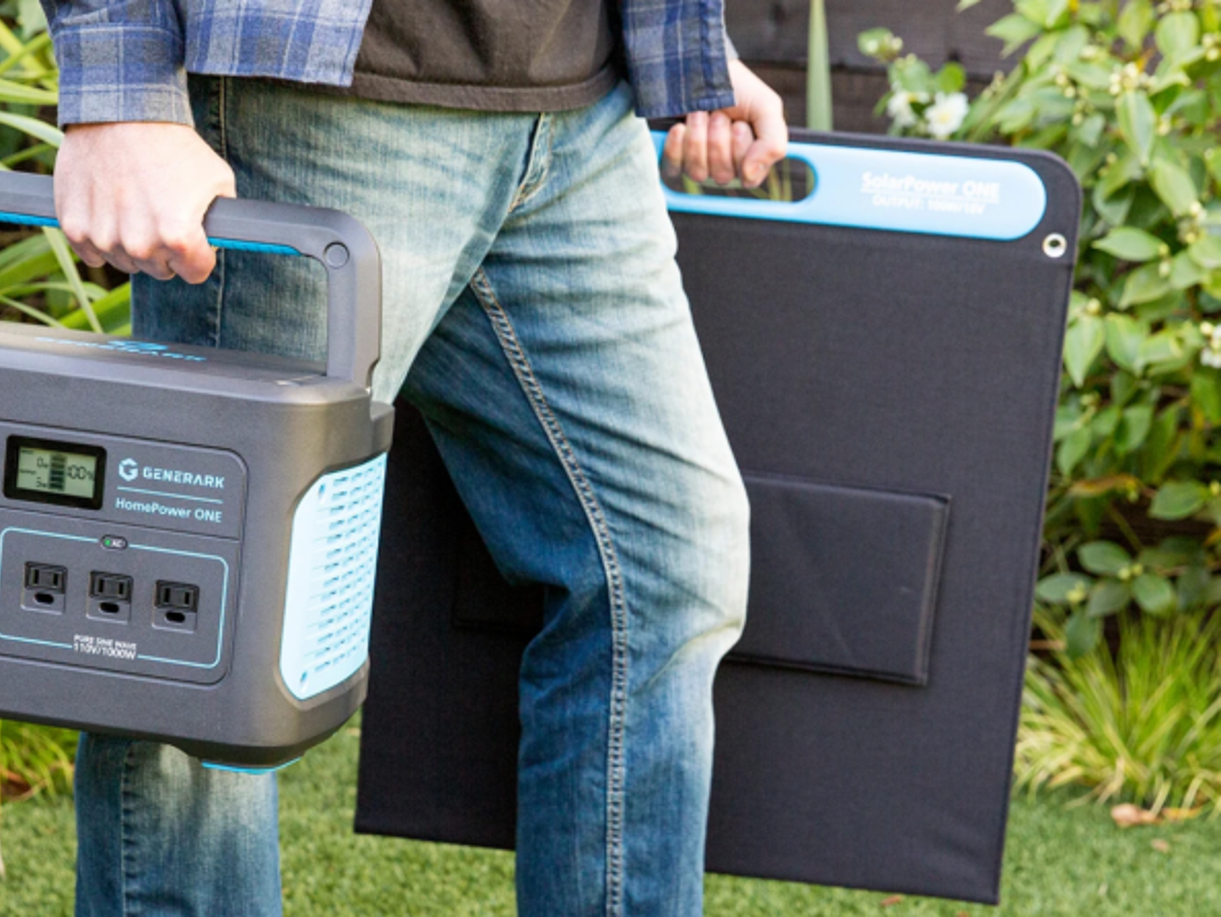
- I'm curious how wide the black solar panel case near column 843, row 529 is. Say it as you would aloud.
- fifty-six centimetres
- For this photo, is the black solar panel case near column 843, row 529 or the shirt cuff near column 120, row 75 closer to the camera?
- the shirt cuff
- Estimate how far from the lens the portable power station near column 107, row 504 is. Say it as you would aloud.
- one hundred thirty-seven centimetres
